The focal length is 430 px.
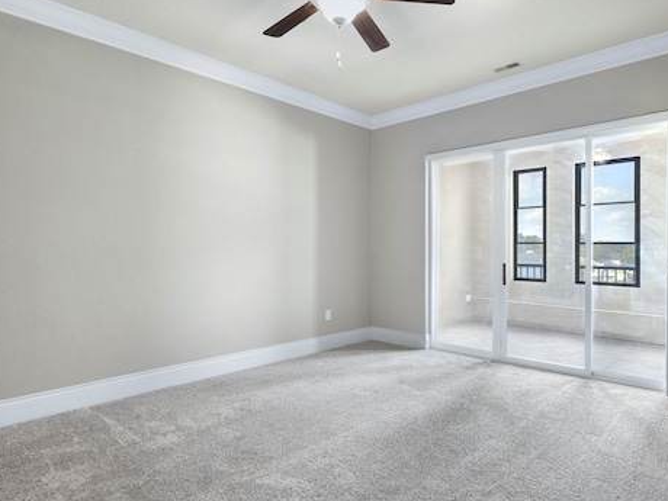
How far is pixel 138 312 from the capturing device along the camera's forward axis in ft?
12.5

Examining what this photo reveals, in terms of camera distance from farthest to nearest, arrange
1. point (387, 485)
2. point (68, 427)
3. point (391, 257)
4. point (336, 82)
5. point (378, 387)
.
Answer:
point (391, 257) > point (336, 82) > point (378, 387) > point (68, 427) > point (387, 485)

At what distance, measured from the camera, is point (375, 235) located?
224 inches

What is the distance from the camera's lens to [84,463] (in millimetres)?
2621

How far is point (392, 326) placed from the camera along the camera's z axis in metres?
5.47

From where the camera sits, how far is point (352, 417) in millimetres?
3117

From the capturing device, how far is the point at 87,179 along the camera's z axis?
3585 mm

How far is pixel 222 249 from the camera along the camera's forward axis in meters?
4.35

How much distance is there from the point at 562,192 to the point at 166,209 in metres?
3.79

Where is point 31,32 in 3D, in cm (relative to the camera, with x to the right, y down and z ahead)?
(-213, -155, 336)

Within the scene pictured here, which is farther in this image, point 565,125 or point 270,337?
point 270,337

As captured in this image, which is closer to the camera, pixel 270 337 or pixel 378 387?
pixel 378 387

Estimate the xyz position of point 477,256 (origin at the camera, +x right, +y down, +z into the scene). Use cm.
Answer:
(167, 7, 482)

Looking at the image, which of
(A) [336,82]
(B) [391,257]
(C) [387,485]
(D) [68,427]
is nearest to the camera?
(C) [387,485]

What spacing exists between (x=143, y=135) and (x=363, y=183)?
107 inches

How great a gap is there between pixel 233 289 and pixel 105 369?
4.09ft

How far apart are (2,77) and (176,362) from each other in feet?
8.12

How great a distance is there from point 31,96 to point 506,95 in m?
4.12

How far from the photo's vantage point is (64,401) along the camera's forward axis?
345 cm

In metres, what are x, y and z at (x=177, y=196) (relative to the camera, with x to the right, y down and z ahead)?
(-1.37, -0.48, 4.06)

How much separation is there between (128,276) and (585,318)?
161 inches

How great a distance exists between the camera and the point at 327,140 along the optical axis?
207 inches

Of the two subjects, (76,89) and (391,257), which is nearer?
(76,89)
